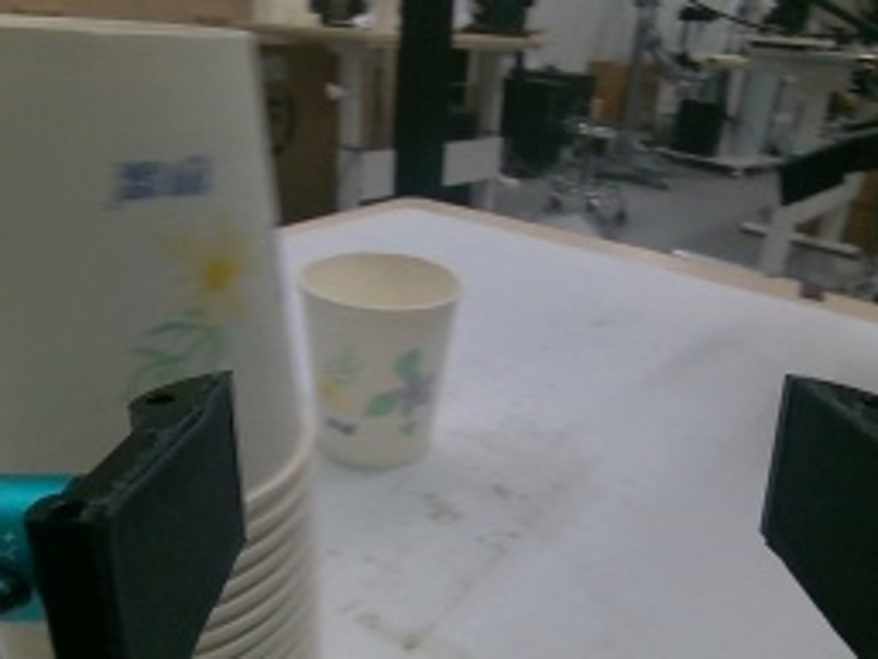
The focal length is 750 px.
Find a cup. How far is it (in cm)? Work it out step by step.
Pixel: (365, 423)
Endpoints: (380, 255), (380, 468)
Size in the image = 468 - 255 = 213 px
Actual size ≈ 9.9 cm
Distance from the camera = focal length * actual size / size in the image = 750 * 9.9 / 213 = 34.9 cm
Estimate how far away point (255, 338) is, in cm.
13.4
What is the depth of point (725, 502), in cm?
33.0
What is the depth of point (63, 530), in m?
0.062
